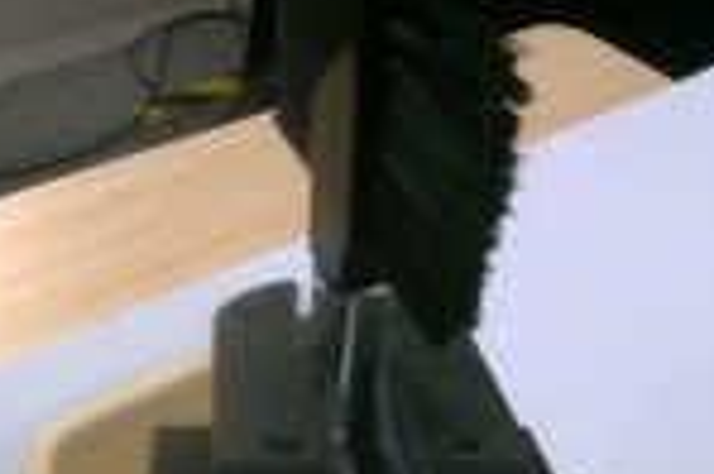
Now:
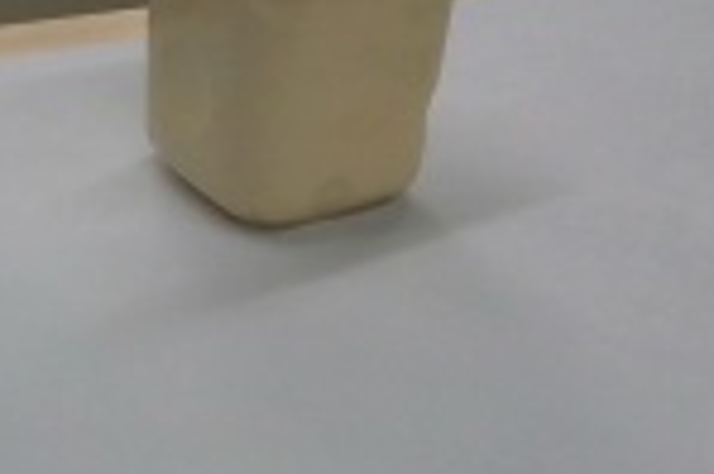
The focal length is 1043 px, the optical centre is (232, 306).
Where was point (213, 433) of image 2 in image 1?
out of view
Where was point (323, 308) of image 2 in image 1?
out of view
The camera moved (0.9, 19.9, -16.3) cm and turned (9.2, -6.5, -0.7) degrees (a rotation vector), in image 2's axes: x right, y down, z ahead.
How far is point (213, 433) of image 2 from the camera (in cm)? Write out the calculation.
Match in image 1: out of view, so can't triangulate
Depth by eye ≈ 26.1 cm
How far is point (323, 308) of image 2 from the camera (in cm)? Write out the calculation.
Match in image 1: out of view, so can't triangulate
Depth by eye ≈ 31.2 cm
